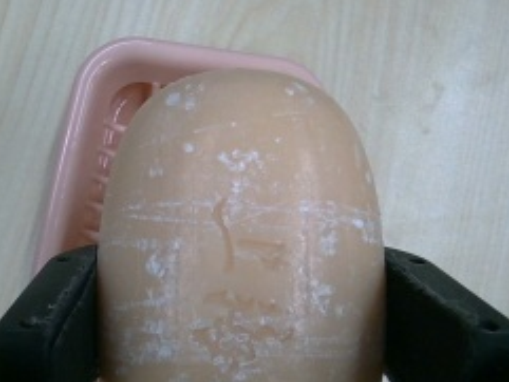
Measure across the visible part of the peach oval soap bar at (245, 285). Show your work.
Physical span ≈ 5.1 cm
Edge pixels: (100, 285), (383, 285)
Span in pixels = 383 − 100 = 283 px
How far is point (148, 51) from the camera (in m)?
0.15
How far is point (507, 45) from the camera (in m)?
0.18
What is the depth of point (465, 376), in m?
0.07
